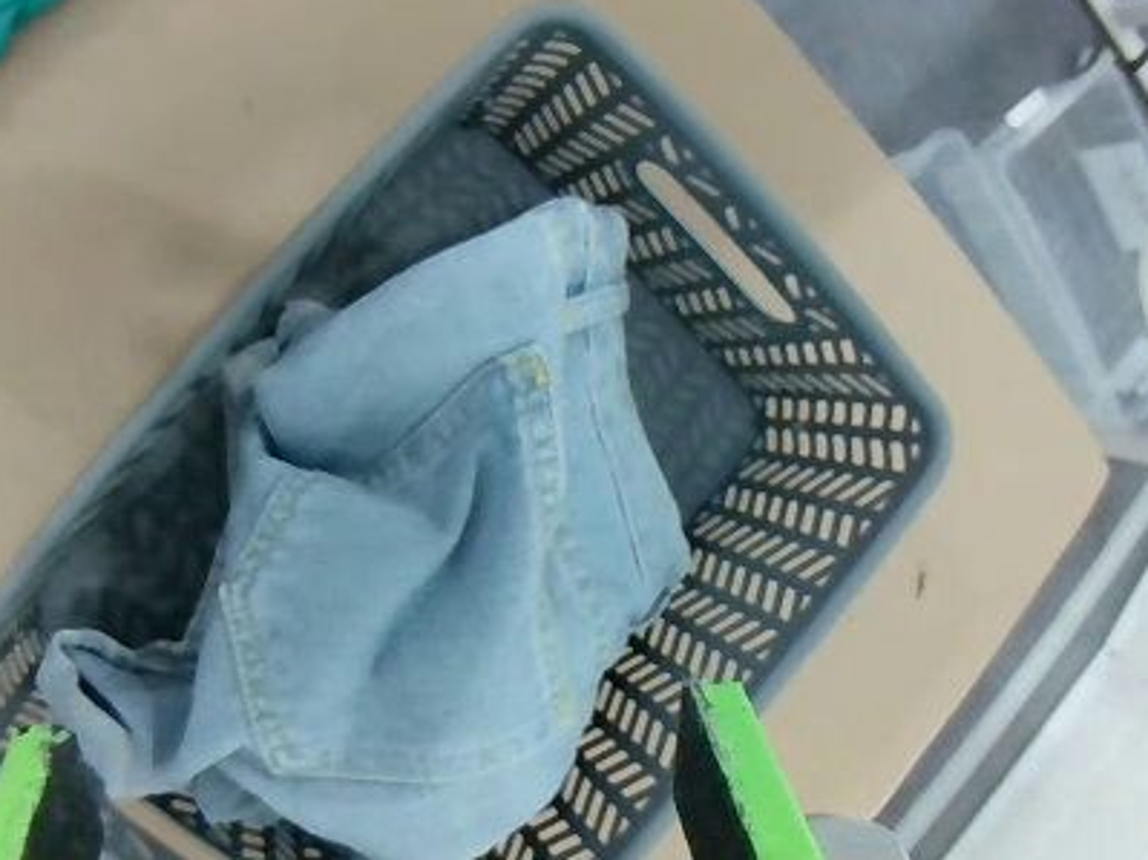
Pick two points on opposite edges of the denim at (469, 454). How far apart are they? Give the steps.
True size: about 26.1 cm
Edge pixels: (238, 818), (619, 219)
Apparent size = sqrt((619 - 238)^2 + (818 - 219)^2) = 710 px
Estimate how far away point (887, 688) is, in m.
0.520
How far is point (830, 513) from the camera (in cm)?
39.0
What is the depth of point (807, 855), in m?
0.101
